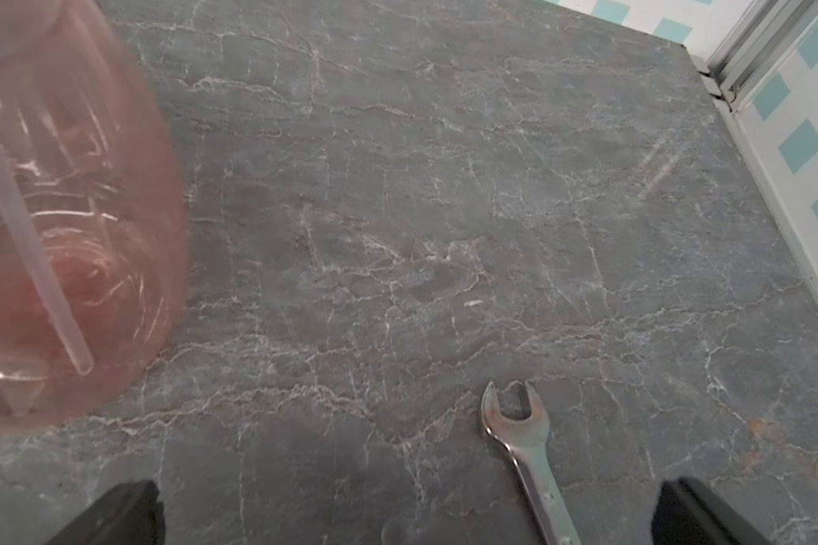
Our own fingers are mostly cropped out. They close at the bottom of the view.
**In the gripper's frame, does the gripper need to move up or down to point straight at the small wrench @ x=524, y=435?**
Down.

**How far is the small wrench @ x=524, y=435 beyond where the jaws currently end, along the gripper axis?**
7.4 cm.

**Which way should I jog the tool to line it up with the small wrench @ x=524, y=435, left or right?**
Right.

